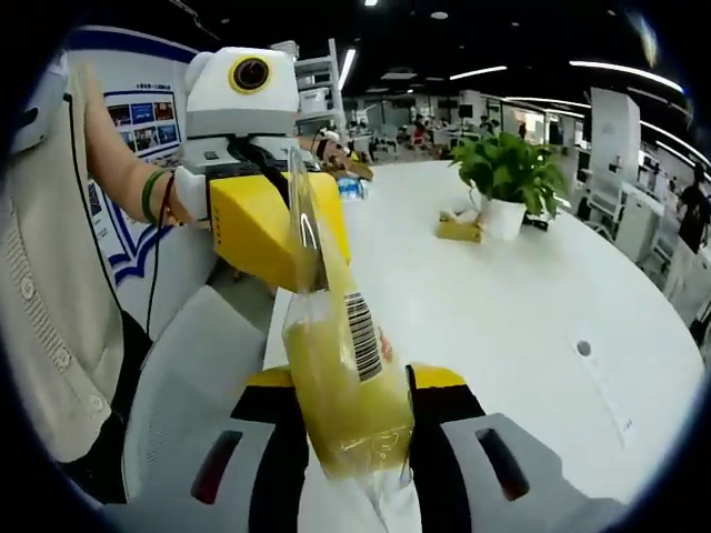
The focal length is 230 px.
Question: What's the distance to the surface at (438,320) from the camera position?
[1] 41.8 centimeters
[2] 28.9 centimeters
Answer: 1

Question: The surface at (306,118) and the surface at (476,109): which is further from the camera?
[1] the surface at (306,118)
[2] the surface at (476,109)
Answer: 2

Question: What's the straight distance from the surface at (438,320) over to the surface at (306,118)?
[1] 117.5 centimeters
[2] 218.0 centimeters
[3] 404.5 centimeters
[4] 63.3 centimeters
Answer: 2

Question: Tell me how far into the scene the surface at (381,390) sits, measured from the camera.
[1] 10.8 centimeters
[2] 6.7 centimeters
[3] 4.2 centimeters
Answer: 2

